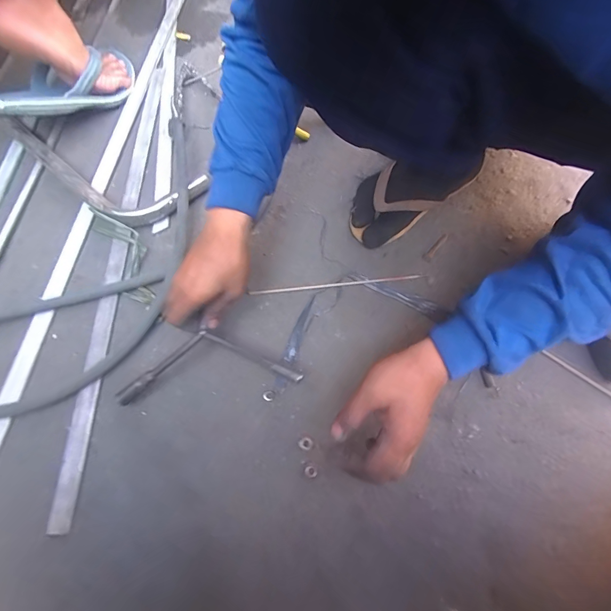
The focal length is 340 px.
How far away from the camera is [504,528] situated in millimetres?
375

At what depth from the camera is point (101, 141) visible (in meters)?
0.572

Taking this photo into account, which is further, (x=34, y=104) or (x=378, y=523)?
(x=34, y=104)

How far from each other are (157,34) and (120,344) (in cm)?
61.9

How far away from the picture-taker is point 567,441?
40.7cm

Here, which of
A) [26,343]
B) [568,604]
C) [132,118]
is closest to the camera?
[568,604]

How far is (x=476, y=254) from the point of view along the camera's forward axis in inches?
19.73

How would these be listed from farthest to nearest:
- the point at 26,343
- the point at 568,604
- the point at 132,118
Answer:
the point at 132,118
the point at 26,343
the point at 568,604

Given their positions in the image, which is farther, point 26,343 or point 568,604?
point 26,343

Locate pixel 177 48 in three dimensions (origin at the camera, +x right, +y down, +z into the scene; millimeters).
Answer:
(-246, -496, 662)

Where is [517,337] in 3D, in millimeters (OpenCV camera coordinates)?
(182, 27, 290)

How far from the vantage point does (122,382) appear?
0.435m

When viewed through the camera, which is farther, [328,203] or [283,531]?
[328,203]

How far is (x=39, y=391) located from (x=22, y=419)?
0.111 ft

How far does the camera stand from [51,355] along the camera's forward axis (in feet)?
1.444

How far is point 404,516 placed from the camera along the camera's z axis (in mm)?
382

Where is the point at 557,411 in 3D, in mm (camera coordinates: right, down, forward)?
(313, 131, 420)

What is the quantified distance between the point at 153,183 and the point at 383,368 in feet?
1.508

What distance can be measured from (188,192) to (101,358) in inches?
10.09

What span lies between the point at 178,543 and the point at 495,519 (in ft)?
1.135

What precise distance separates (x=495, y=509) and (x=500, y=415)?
0.105 metres

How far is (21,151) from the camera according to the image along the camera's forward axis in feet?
1.857

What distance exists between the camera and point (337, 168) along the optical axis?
55.8cm
